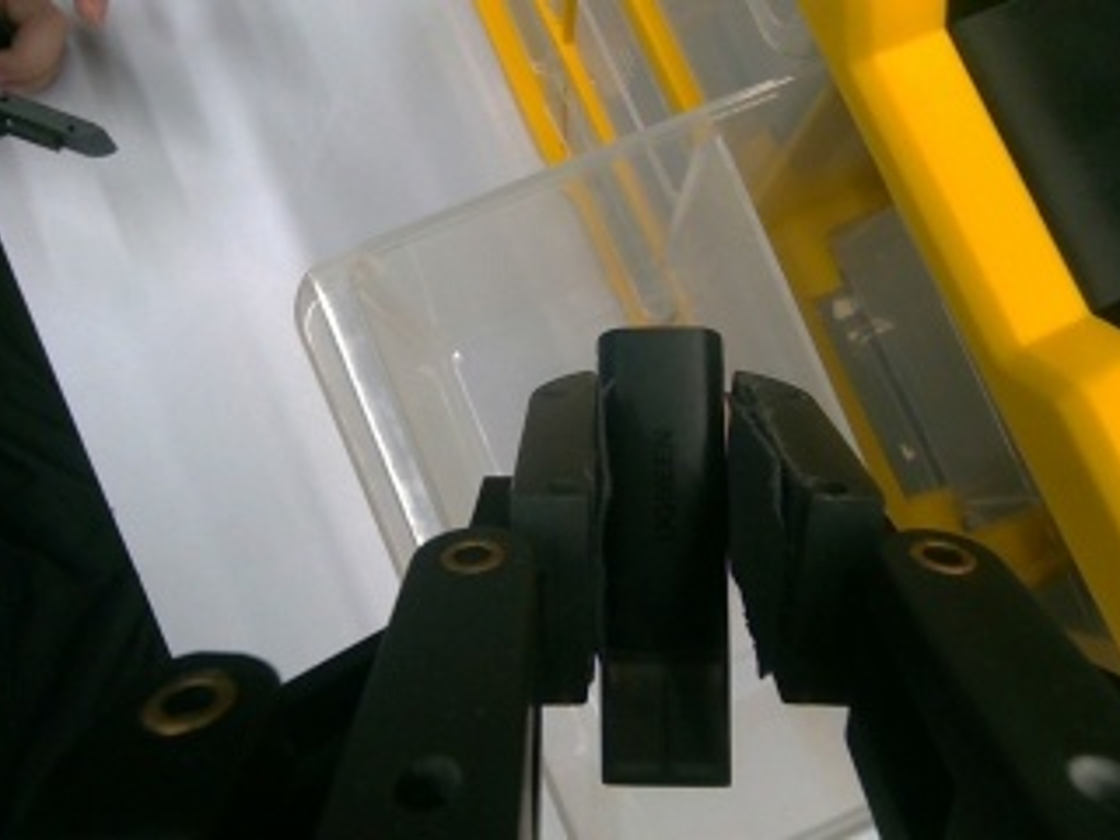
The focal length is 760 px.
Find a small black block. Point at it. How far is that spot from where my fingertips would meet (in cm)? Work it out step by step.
Where the fingertips would meet: at (664, 463), depth ≈ 11.2 cm
Small black block: at (663, 526), depth ≈ 9.7 cm
Forward = object depth − fingertip depth = 9.7 − 11.2 = -1.5 cm
Right of the fingertips ≈ -0.1 cm
Down from the fingertips ≈ 0.7 cm
Straight-line distance = √(forward² + right² + down²) = √((-1.5)² + (-0.1)² + 0.7²) = 1.7 cm
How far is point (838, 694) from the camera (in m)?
0.080
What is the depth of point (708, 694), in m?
0.094
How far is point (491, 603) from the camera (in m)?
0.065
